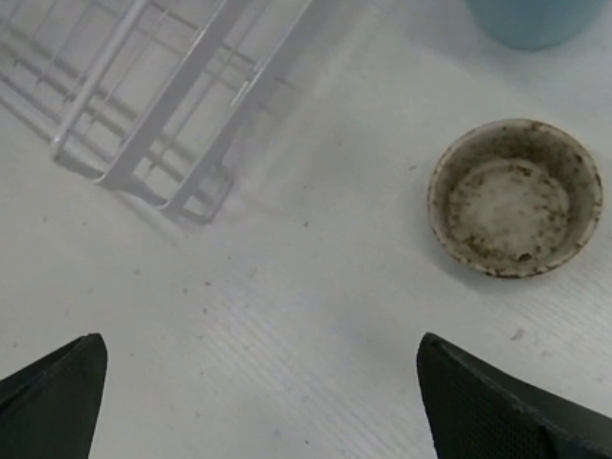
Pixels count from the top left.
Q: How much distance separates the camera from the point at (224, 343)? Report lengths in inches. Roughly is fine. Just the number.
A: 13
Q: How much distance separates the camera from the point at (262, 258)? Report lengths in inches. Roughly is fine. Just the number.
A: 13
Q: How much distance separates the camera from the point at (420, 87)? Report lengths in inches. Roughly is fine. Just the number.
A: 13
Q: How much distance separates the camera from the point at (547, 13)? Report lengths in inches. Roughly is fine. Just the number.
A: 10
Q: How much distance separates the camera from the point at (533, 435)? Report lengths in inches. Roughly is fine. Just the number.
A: 4
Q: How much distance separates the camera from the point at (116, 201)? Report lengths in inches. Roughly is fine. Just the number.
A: 14
